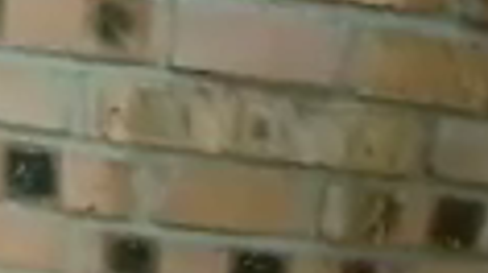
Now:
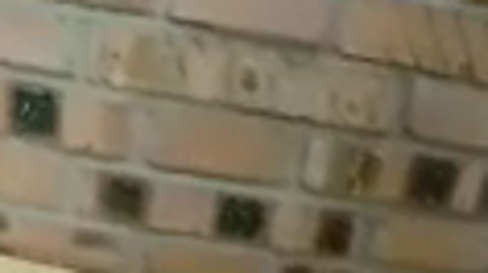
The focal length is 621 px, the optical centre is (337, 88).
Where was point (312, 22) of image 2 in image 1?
[323, 64]
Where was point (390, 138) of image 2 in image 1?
[412, 181]
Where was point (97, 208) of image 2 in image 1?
[102, 271]
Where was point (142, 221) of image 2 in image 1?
out of view
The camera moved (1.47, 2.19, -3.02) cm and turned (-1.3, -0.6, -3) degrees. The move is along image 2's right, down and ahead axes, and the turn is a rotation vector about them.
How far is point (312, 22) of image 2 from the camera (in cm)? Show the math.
Match in image 1: (323, 64)
Lens distortion: small
Corrected for the turn = (323, 64) rotated by (1.3, 0.6, 3) degrees = (331, 49)
Parallax in y = 49 - 22 = 27 px
Pixels from centre = 49 - 88 = -39 px
Depth = (focal length * move down - pixels from centre * move ahead) / parallax = (621 * 2.19 - (-39) * (-3.02)) / 27 = (1359.99 - 117.78) / 27 = 1242.21 / 27 = 46.0 cm
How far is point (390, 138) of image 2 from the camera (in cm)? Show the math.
Match in image 1: (412, 181)
Lens distortion: small
Corrected for the turn = (412, 181) rotated by (1.3, 0.6, 3) degrees = (414, 171)
Parallax in y = 171 - 138 = 33 px
Pixels from centre = 171 - 88 = 83 px
Depth = (focal length * move down - pixels from centre * move ahead) / parallax = (621 * 2.19 - 83 * (-3.02)) / 33 = (1359.99 - (-250.66)) / 33 = 1610.65 / 33 = 48.8 cm
